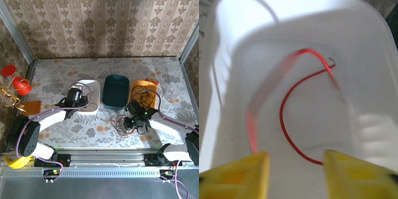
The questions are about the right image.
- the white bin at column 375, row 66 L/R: Right
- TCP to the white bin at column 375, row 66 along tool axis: 3.7 in
